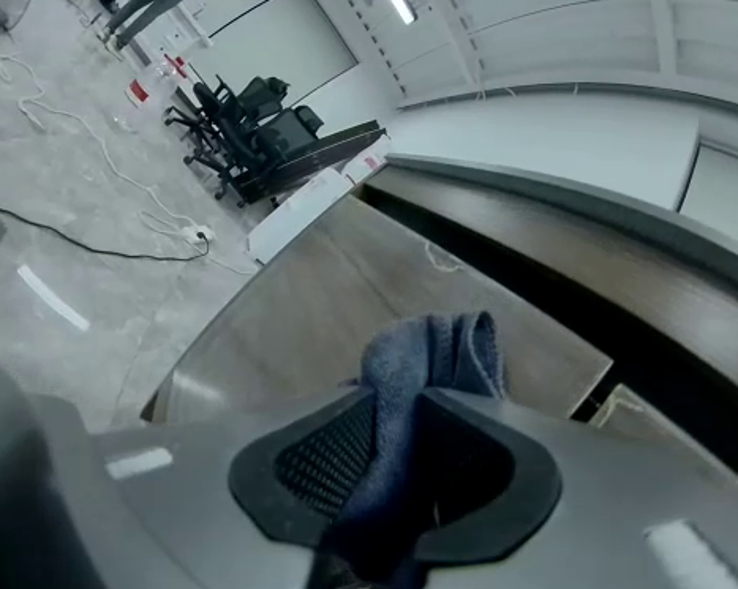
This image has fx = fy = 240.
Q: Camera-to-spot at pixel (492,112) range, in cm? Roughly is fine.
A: ~147 centimetres
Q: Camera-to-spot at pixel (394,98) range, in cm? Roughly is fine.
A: ~307 centimetres
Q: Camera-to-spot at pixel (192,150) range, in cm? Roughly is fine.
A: ~167 centimetres
